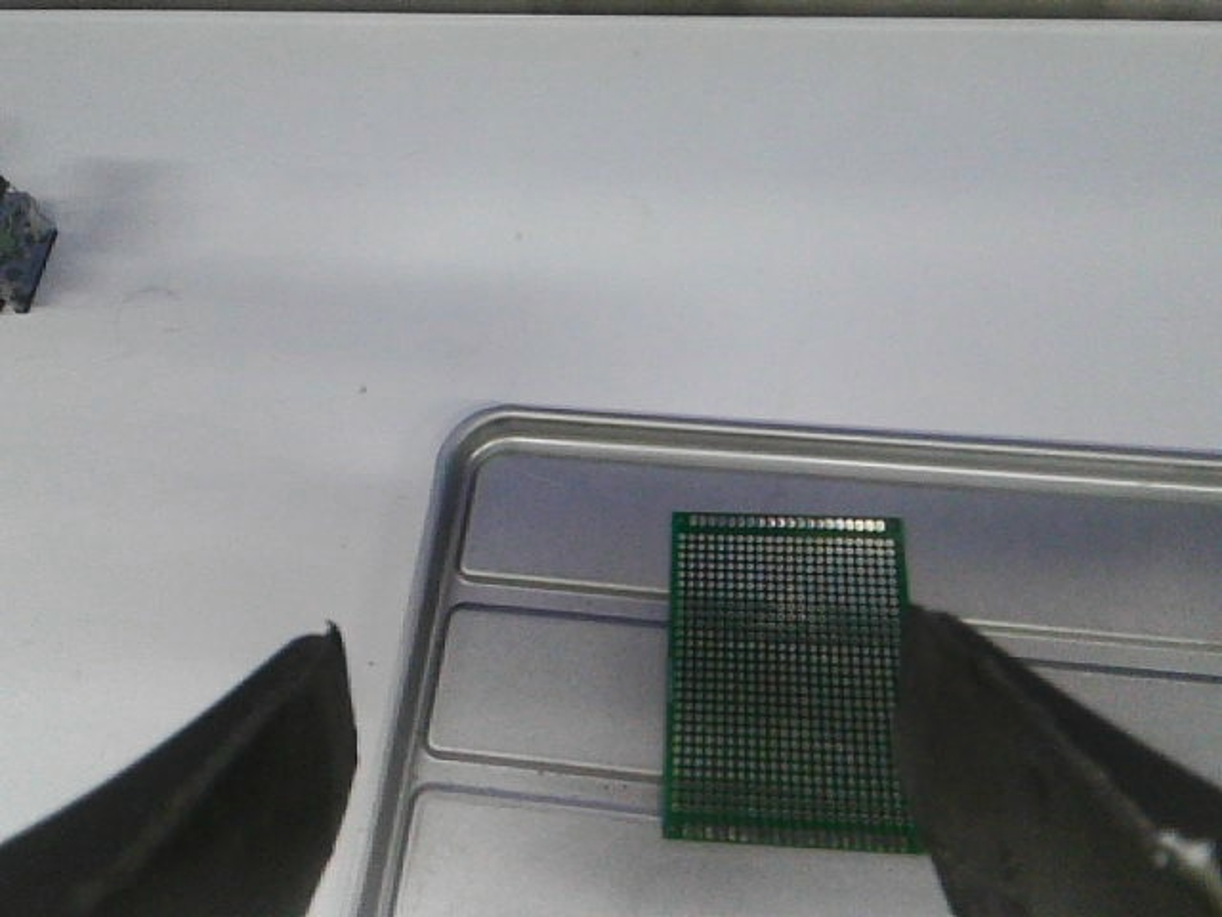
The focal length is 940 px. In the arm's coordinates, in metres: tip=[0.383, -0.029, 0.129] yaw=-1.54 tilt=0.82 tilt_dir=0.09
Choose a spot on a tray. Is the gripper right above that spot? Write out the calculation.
Tray: pixel (1079, 554)
Going straight down, the gripper lands at: (660, 795)
Offset right in the picture ≈ 0.109 m
Offset up in the picture ≈ 0.056 m
Picture right, in the arm's axes = (cos(yaw), sin(yaw)) = (cos(-1.54), sin(-1.54)) = (0.031, -1.000)
Picture up, in the arm's axes = (-sin(yaw), cos(yaw)) = (1.000, 0.031)
Move = offset right × picture right + offset up × picture up = 0.109 × (0.031, -1.000) + 0.056 × (1.000, 0.031) = (0.059, -0.107) m
Goal = tip + move = (0.383, -0.029) + (0.059, -0.107) = (0.442, -0.136) m
Length of the move = √(0.059² + (-0.107)²) = 0.122 m
Lined up (within 0.02 m)? 0.122 ≥ 0.02, so no
